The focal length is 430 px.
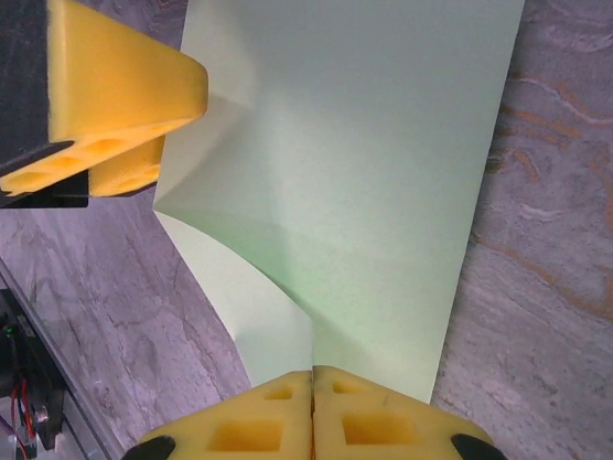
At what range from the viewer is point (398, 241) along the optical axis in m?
0.117

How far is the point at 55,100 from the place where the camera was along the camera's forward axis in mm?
99

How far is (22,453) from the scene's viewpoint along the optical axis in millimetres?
391

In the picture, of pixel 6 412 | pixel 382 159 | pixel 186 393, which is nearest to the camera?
pixel 382 159

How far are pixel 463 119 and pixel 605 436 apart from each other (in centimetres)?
7.5

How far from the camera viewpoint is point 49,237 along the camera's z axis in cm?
36.0

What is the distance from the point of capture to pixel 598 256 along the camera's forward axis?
87 mm

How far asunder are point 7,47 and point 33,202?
0.071m

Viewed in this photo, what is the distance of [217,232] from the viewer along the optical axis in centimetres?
15.7

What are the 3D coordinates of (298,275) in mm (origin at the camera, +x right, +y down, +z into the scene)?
(-3, 15, 139)

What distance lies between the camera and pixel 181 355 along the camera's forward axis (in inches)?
8.30

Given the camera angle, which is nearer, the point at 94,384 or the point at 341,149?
the point at 341,149

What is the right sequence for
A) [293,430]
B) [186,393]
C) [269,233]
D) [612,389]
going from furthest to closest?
[186,393]
[269,233]
[612,389]
[293,430]

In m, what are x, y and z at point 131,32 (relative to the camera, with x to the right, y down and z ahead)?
(-0.044, -0.050, 0.107)

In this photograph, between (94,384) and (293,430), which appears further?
(94,384)

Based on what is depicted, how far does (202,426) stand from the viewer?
6.7cm

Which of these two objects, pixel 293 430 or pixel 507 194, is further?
pixel 507 194

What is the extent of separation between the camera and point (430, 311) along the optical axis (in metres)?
0.113

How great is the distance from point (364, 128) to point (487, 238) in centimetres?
4.5

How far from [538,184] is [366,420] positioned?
6.3 cm

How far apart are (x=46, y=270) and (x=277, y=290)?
1.020 feet

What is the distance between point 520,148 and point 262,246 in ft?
0.279

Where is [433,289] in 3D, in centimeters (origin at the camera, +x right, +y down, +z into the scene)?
(3.3, 1.6, 11.2)
